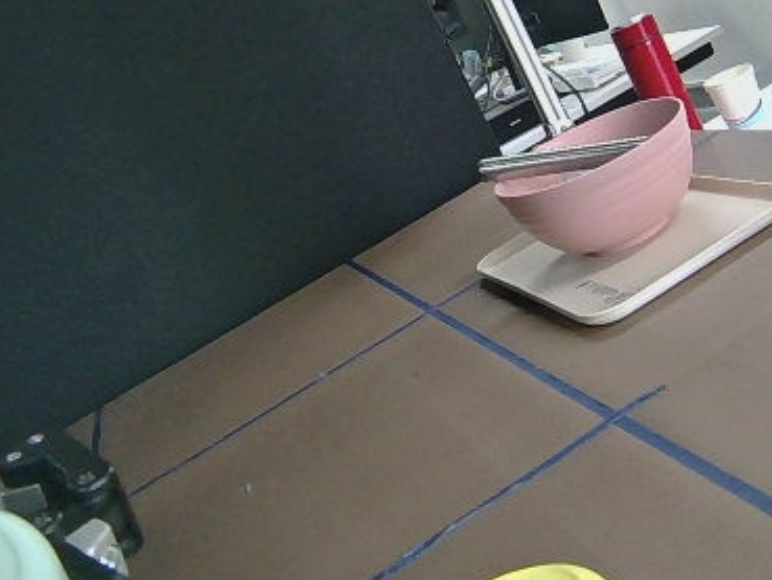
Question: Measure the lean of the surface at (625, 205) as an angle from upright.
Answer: 17 degrees

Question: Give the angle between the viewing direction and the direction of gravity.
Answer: 74 degrees

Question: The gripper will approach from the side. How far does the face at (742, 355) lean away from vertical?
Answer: 90 degrees

